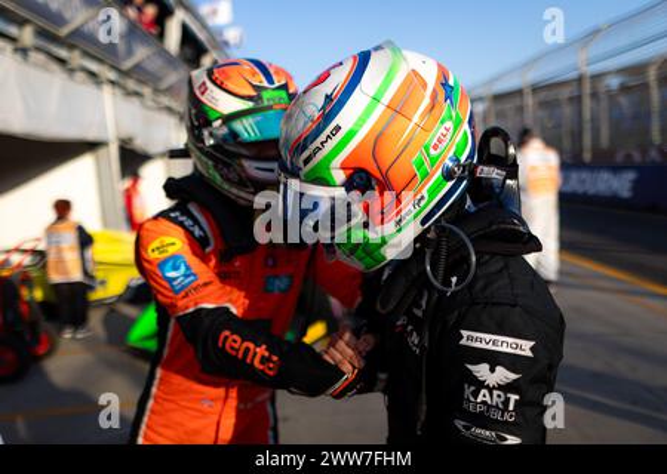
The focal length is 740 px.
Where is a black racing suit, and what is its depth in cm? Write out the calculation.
Pixel: (467, 341)
Endpoints: (449, 442), (491, 208)
Apparent size = √((491 - 449)² + (442 - 208)²) = 238 px
Real size ≈ 30.4 cm
Distance = focal length · real size / apparent size = 740 · 30.4 / 238 = 94.5 cm
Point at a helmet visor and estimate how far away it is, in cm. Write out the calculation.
Pixel: (317, 209)
Endpoints: (280, 197), (360, 222)
Apparent size = √((360 - 280)² + (222 - 197)²) = 84 px
Real size ≈ 11.8 cm
Distance = focal length · real size / apparent size = 740 · 11.8 / 84 = 104.0 cm
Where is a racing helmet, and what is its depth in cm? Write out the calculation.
Pixel: (380, 148)
Endpoints: (347, 261), (406, 51)
Apparent size = √((406 - 347)² + (261 - 51)²) = 218 px
Real size ≈ 30.5 cm
Distance = focal length · real size / apparent size = 740 · 30.5 / 218 = 103.5 cm
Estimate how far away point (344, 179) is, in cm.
103.3
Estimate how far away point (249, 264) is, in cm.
135.9
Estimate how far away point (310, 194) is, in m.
1.042
